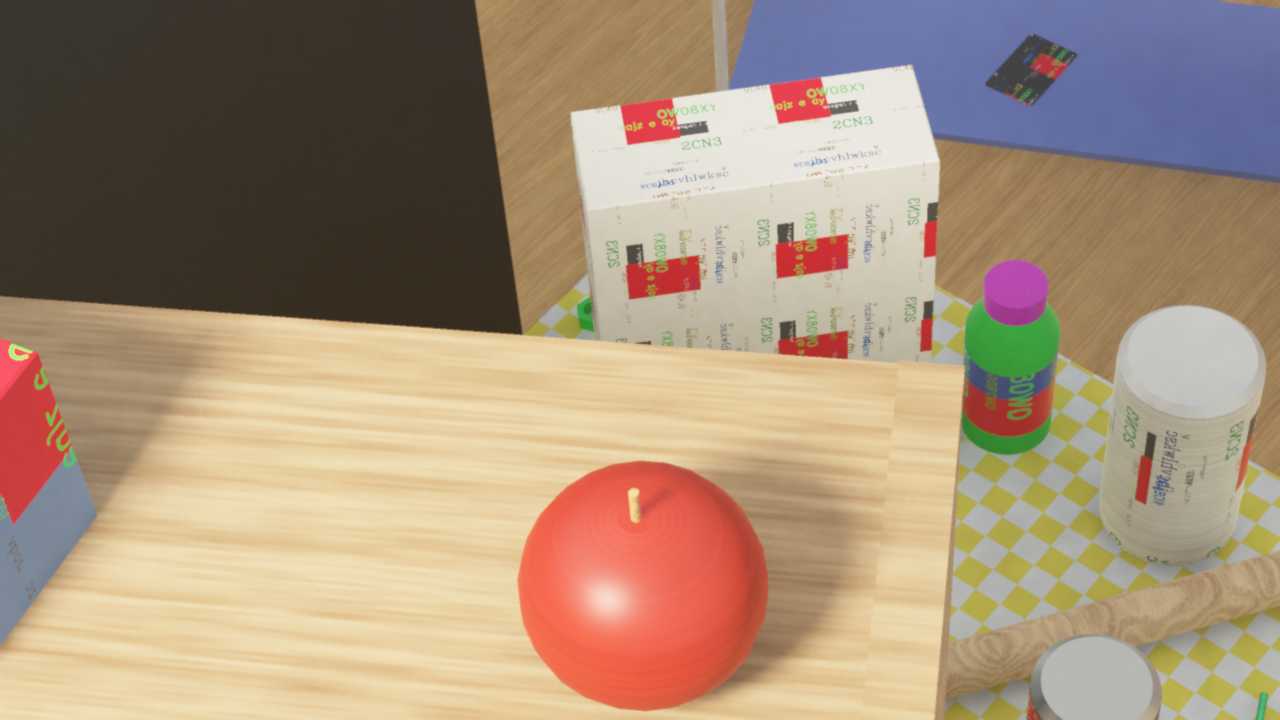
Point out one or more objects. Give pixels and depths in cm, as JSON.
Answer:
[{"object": "bottle", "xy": [1010, 361], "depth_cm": 127.9}]

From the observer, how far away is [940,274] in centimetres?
247.6

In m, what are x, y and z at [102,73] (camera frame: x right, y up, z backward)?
(-0.264, 0.141, -1.324)

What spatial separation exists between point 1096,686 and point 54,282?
0.585 meters

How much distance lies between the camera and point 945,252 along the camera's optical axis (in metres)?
2.493

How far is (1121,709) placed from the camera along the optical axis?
108.4 cm

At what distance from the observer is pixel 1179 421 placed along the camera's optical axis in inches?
47.16

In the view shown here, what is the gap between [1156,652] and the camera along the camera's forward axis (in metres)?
1.257

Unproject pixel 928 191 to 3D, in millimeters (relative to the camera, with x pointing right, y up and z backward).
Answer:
(127, 74, -1190)

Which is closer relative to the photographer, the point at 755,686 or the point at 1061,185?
the point at 755,686

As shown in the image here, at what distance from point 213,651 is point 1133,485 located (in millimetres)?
660

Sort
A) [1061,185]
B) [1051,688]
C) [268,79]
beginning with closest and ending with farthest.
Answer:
1. [1051,688]
2. [268,79]
3. [1061,185]

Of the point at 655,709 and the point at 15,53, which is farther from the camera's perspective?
the point at 15,53

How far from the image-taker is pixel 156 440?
727 millimetres

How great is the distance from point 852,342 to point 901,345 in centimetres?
2.5

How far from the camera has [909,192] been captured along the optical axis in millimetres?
1188

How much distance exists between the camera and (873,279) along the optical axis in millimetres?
1231

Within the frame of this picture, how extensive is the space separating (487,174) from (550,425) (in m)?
0.943
